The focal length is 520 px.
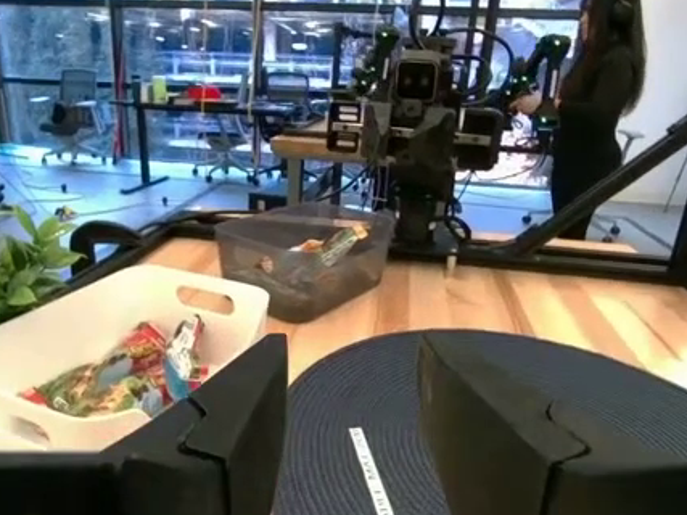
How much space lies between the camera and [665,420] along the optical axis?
421 millimetres

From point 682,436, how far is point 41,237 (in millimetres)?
495

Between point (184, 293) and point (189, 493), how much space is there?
468 millimetres

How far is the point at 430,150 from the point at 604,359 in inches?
10.50

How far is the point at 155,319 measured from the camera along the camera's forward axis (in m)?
0.442

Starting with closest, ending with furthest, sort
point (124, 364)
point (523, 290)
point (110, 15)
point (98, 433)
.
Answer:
point (98, 433) < point (124, 364) < point (523, 290) < point (110, 15)

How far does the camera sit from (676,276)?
0.718 meters

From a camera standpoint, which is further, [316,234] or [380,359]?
[316,234]

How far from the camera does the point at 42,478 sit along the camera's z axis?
0.108 ft

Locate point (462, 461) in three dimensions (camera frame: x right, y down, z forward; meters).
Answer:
(0.019, 0.032, 0.082)

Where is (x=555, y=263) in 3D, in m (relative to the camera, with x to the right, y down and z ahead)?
(0.292, 0.008, 0.740)

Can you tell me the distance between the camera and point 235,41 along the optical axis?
4242mm

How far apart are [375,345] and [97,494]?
1.572 feet

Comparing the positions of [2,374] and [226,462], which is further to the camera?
[2,374]

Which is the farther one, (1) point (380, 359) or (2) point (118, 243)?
(2) point (118, 243)

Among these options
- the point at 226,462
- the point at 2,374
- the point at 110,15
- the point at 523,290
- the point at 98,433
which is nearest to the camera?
the point at 226,462

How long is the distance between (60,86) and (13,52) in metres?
0.530

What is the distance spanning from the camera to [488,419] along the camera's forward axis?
0.074m

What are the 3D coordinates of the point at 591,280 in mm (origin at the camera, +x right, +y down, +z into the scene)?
(333, 32, 725)

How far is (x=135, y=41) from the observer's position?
4.364 m

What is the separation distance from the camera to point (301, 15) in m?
4.120

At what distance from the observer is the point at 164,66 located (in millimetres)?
4379

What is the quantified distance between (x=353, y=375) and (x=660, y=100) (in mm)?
4129
